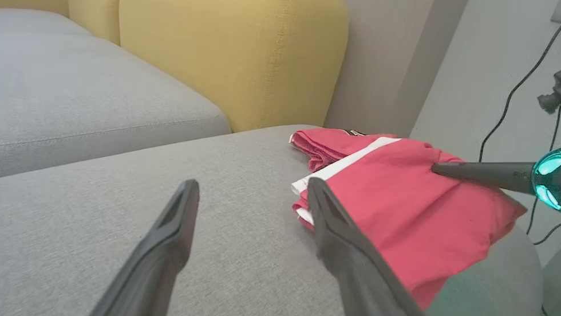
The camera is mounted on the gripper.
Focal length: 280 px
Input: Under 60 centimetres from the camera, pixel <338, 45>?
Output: No
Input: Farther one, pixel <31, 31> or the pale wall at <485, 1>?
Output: Pixel <31, 31>
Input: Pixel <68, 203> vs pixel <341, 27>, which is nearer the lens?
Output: Pixel <68, 203>
